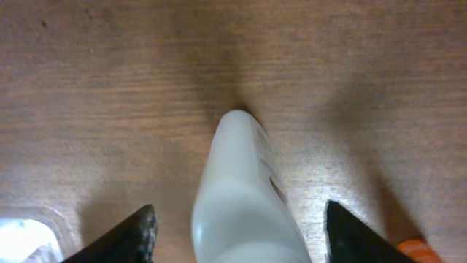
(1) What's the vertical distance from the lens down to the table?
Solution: 5.8 in
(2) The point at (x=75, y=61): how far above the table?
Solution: 0.0 in
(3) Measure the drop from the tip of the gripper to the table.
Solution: 2.7 in
